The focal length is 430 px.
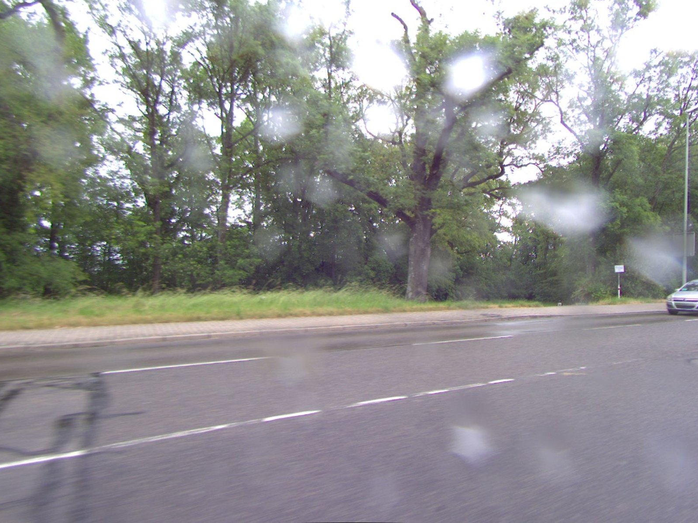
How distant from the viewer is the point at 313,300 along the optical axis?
54.9 feet

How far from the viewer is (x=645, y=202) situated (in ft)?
97.6

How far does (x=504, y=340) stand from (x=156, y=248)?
24157mm

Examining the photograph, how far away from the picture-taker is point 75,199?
19201mm

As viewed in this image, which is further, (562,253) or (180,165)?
(180,165)

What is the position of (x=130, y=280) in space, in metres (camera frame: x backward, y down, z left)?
(-35.23, 1.52, 17.73)

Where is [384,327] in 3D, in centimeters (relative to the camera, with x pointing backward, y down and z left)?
(-1189, 177, -98)

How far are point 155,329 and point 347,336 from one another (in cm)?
461

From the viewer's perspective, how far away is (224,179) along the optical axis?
92.1ft

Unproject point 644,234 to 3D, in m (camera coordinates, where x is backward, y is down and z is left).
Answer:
(-27.94, -1.69, -19.48)

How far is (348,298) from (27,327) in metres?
11.0

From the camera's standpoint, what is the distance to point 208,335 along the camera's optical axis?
1012 cm

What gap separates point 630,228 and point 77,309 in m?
29.5

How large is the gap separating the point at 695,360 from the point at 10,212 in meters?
24.4

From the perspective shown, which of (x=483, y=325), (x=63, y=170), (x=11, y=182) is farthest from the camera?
(x=11, y=182)

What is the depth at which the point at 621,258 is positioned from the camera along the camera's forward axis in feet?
87.7

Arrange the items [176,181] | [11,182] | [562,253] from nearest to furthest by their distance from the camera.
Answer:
[11,182] → [562,253] → [176,181]

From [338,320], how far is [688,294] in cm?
1526

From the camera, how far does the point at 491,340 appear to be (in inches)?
365

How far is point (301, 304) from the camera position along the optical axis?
15229 millimetres

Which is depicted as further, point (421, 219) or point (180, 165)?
point (180, 165)

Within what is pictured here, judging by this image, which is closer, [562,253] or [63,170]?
[63,170]

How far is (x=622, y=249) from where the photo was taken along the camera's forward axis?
87.5ft
